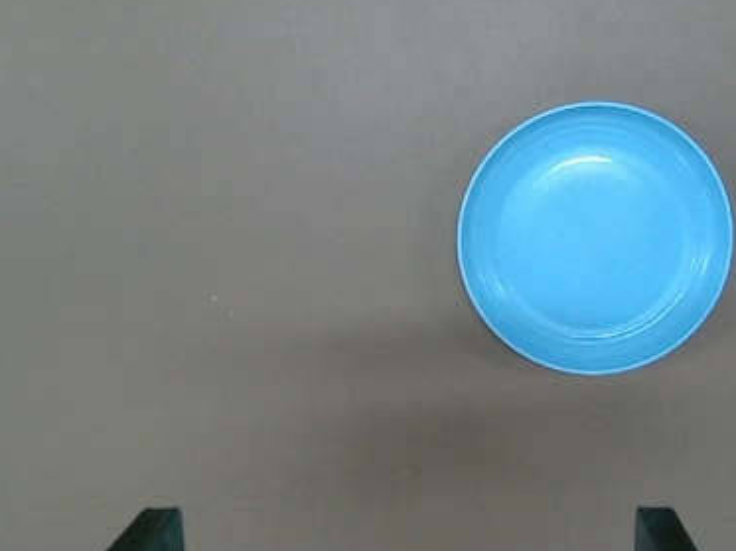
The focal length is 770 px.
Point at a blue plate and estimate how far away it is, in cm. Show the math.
Location: (596, 228)
Edges: (498, 335), (692, 141)
Size in the image = √((692 − 498)² + (335 − 141)²) = 274 px
True size ≈ 19.6 cm
Distance from the camera = focal length × true size / size in the image = 770 × 19.6 / 274 = 55.1 cm
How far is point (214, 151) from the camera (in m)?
0.575
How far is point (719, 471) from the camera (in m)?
0.589
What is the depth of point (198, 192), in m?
0.579
